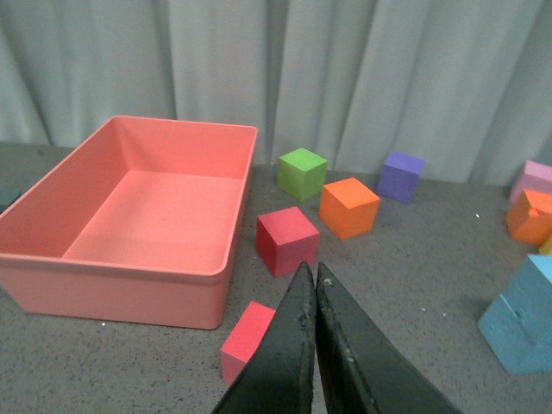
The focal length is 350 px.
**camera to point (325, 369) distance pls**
8.1 centimetres.

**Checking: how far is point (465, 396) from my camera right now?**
About 33.4 centimetres.

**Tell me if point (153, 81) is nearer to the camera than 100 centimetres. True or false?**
true

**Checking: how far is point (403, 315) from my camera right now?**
Depth: 40.8 centimetres.

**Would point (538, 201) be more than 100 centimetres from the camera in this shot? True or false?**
false

